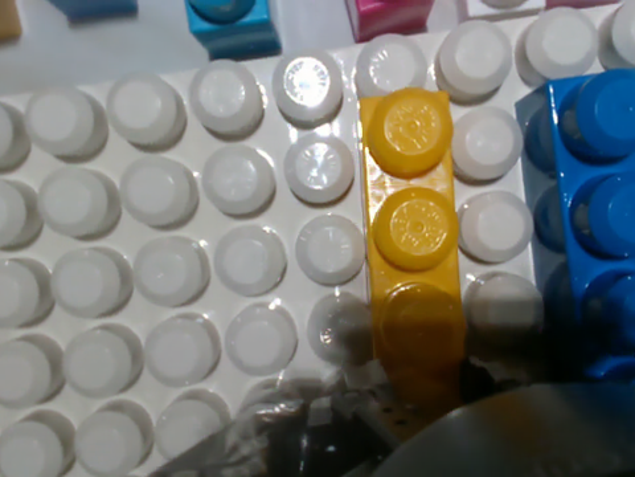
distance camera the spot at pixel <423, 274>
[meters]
0.185
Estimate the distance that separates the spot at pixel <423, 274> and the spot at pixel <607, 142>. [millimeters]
70
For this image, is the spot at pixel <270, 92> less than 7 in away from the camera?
no
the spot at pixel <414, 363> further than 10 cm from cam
yes
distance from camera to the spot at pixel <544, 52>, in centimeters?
22.3
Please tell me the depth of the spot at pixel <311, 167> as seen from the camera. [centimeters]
22.7
